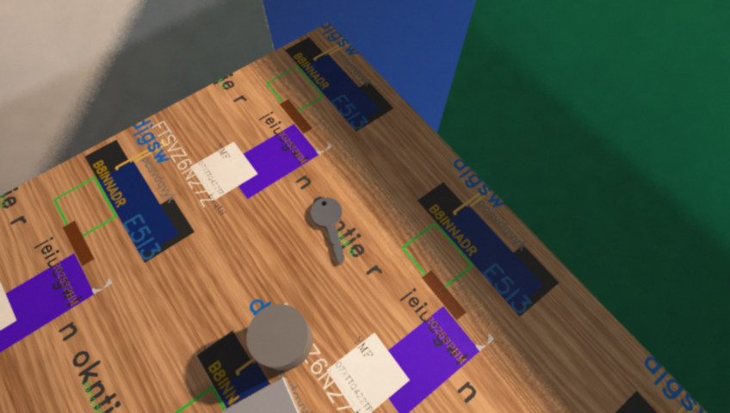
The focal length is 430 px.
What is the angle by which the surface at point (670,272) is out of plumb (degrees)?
Roughly 0 deg.
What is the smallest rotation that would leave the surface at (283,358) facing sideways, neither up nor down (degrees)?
Roughly 90 deg.
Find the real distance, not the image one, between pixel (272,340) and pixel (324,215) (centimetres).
Roughly 10.1 cm.
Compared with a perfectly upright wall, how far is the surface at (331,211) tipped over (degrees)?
Roughly 90 deg.
